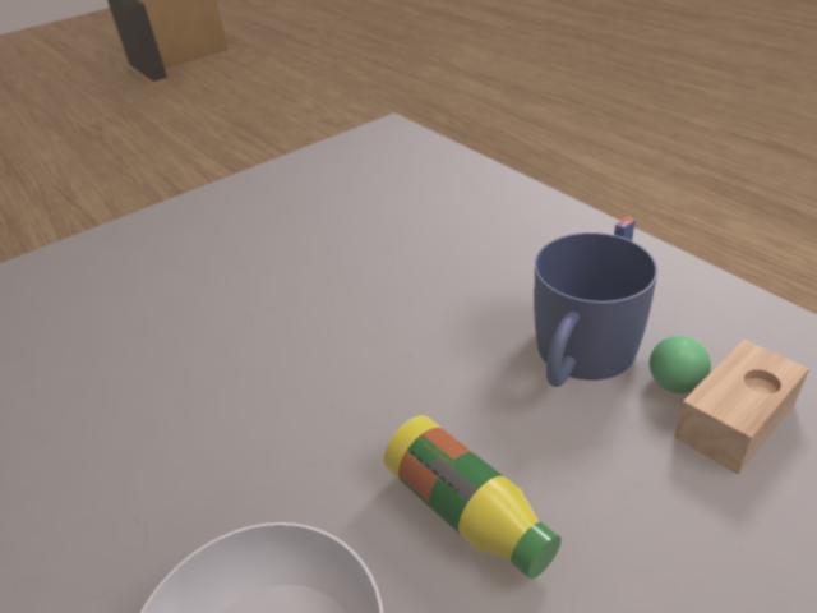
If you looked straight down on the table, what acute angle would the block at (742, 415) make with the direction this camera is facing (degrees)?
51

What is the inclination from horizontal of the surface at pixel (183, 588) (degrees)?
80

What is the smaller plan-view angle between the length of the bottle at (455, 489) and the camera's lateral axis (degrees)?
48

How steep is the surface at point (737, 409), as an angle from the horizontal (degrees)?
0

